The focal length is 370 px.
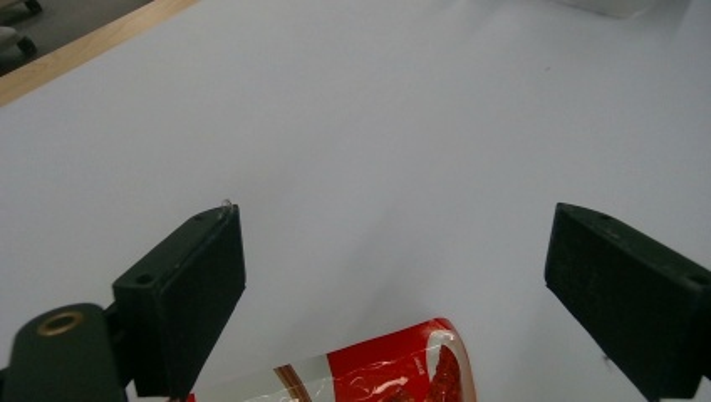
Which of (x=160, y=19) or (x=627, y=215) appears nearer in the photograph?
(x=627, y=215)

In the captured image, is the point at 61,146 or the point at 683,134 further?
the point at 61,146

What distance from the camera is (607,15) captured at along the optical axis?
32.4cm

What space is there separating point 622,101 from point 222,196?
0.287m

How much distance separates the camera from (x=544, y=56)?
0.295 m

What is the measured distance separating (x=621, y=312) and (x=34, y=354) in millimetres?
104

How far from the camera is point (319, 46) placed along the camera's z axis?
1.041 feet

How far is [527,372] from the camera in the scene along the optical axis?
0.163m

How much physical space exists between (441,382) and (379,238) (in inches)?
3.27

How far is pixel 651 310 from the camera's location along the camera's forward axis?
0.220 feet

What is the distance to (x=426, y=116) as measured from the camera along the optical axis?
0.854ft

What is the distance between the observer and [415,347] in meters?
0.154

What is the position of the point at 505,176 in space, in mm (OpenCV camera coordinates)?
(93, -15, 227)

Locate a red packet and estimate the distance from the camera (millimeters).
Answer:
[381, 377], 148 millimeters

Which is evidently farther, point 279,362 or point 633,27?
point 633,27

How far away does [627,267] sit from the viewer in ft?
0.234

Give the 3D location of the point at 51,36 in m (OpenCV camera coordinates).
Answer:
(-1.271, -0.690, 1.507)

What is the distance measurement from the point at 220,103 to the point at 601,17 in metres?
0.339
